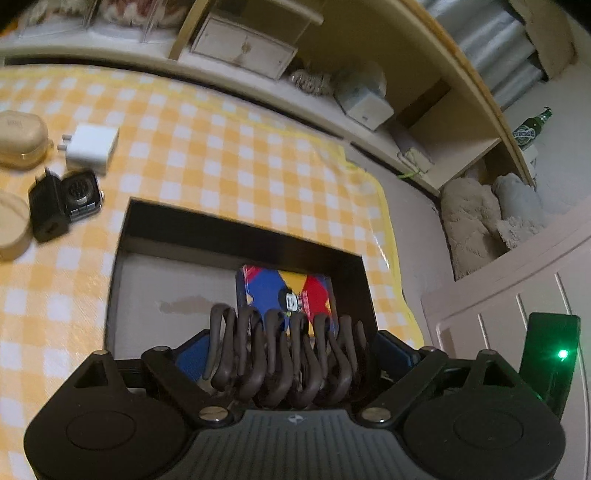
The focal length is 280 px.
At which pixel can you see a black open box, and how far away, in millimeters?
[236,230], 192 millimeters

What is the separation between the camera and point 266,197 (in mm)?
298

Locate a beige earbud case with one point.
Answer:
(20, 140)

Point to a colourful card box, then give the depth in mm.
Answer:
[286,291], 243 mm

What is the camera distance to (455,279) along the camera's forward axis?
0.568 meters

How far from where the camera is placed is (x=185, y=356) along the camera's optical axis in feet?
0.357

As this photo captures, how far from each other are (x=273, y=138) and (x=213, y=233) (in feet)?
0.680

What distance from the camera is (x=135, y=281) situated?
18.6cm

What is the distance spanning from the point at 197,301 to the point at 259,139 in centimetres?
22.1

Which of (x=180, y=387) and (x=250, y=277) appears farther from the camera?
(x=250, y=277)

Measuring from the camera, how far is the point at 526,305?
29.4 cm

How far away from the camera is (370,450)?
48mm

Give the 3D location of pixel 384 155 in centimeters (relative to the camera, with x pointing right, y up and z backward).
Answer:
(20.0, 25.3, -55.2)

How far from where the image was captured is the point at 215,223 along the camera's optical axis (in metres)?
0.180

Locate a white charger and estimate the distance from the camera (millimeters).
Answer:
(92,147), 168 millimeters

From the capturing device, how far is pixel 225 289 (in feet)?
0.750

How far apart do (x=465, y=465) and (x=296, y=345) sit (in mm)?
102

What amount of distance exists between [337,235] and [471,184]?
1.659ft

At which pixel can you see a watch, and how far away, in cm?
(81, 192), 16.7 cm

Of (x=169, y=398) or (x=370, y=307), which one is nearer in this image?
(x=169, y=398)

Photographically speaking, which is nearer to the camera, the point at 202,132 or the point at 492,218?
the point at 202,132

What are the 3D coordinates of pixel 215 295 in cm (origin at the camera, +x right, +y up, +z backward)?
(-6.5, -2.2, -22.2)
